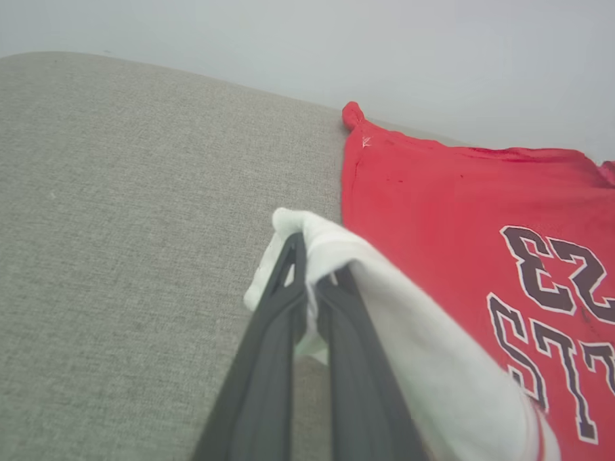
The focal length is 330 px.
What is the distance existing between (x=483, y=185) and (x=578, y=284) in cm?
11.8

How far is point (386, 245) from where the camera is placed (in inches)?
9.19

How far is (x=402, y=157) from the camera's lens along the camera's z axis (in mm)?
327

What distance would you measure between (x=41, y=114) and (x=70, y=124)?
30 millimetres

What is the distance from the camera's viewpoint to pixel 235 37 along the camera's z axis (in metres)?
0.52

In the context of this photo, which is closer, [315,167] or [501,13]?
[315,167]

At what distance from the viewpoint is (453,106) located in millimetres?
561

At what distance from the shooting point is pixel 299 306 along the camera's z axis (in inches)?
3.06

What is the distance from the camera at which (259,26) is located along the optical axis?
19.88 inches

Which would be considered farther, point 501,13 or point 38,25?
point 38,25

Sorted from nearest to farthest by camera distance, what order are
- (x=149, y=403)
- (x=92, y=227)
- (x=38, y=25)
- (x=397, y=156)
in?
(x=149, y=403) < (x=92, y=227) < (x=397, y=156) < (x=38, y=25)

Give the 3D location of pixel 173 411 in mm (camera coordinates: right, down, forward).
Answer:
(-57, 77, 145)

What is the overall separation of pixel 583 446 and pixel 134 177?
0.31 meters

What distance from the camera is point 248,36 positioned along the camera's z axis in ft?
1.69

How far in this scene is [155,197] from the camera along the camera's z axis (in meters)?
0.22

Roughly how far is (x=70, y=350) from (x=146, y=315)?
34mm

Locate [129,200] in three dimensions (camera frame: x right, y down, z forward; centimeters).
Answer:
(-11.5, -1.9, 21.8)

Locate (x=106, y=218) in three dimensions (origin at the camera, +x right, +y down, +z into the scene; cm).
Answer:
(-12.1, -0.8, 20.5)

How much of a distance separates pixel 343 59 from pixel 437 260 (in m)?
0.42

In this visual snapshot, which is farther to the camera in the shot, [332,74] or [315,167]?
[332,74]

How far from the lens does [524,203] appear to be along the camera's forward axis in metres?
0.31

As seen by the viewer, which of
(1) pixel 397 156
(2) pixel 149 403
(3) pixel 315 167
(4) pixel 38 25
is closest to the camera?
(2) pixel 149 403

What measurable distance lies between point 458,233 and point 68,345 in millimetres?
256
